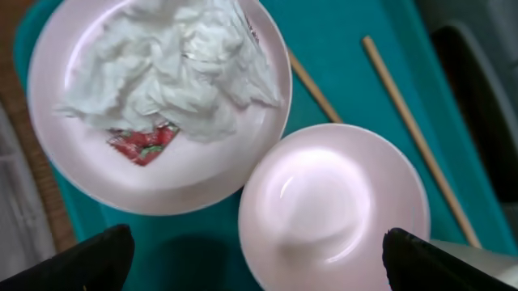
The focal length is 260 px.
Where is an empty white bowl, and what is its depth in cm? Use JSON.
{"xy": [332, 201], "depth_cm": 19.9}
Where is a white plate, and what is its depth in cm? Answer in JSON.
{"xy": [162, 190], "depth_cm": 19.9}
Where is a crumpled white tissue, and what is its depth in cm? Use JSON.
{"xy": [169, 65], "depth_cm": 15.6}
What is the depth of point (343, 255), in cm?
19.6
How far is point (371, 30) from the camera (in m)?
0.221
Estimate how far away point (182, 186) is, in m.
0.201
